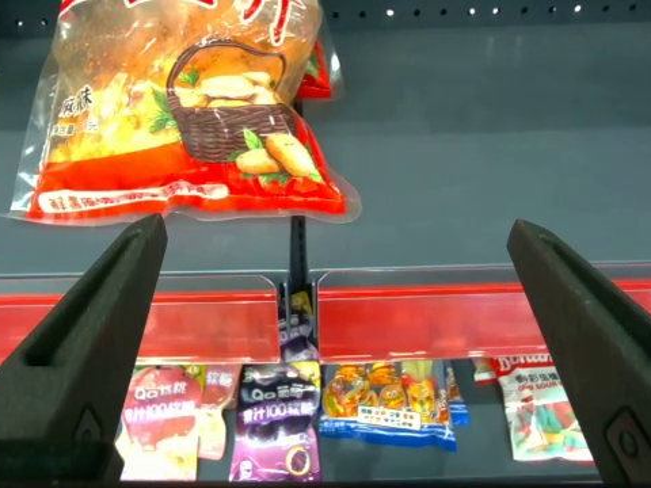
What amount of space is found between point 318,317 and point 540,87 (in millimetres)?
301

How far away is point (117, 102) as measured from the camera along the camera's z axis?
315 millimetres

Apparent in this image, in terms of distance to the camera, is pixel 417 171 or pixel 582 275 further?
pixel 417 171

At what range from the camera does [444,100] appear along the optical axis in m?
0.400

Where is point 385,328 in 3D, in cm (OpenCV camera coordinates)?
(3.9, 5.6, 29.2)

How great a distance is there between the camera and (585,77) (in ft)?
1.374

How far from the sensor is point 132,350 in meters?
0.097

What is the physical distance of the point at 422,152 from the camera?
0.353 m

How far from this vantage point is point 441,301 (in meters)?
0.281

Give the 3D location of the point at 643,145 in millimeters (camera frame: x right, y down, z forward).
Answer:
(245, -76, 349)

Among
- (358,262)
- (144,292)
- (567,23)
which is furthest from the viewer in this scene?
(567,23)

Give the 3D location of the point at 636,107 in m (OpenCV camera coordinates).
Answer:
(0.264, -0.116, 0.384)

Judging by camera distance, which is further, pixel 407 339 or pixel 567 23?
pixel 567 23

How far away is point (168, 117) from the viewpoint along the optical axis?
11.92 inches

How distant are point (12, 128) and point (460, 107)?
1.310 ft

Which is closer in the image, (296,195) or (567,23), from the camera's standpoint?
(296,195)

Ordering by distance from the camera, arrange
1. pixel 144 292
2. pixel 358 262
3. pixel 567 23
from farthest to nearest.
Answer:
1. pixel 567 23
2. pixel 358 262
3. pixel 144 292

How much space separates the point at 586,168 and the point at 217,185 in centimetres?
27.0

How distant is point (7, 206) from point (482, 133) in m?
0.374

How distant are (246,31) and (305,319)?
0.205 meters

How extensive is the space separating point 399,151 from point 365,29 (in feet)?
0.718

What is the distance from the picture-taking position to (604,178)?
326 millimetres

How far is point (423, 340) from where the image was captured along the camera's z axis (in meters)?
0.298
